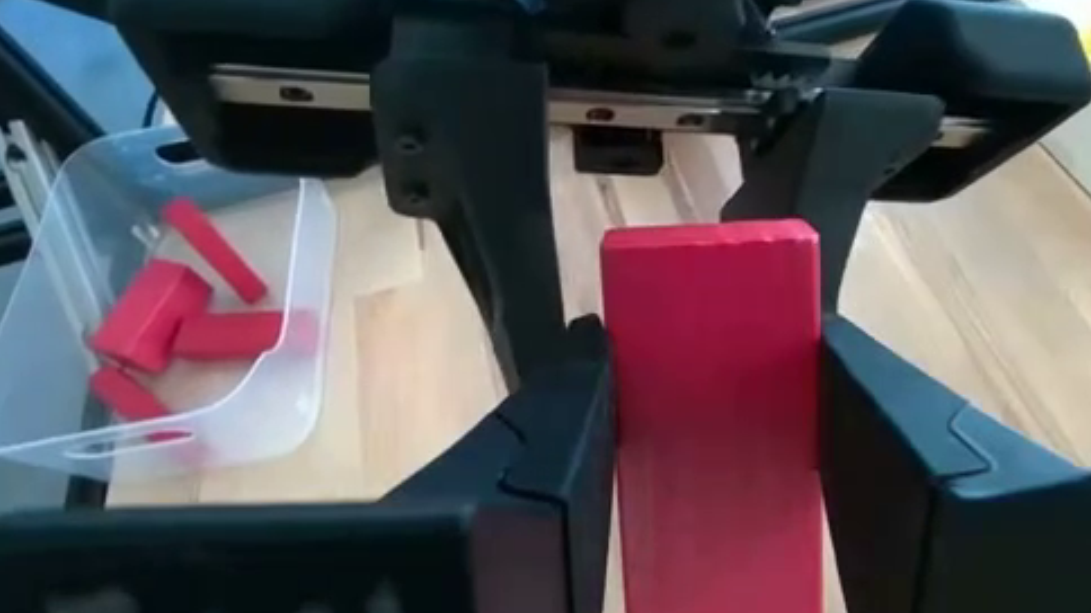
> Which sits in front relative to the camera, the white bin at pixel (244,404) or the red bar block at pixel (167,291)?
the white bin
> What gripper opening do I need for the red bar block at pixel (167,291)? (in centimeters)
~3.8 centimeters
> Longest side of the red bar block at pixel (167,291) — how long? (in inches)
~2.5 inches
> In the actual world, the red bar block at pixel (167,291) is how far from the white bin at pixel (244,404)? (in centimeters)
~12.8 centimeters
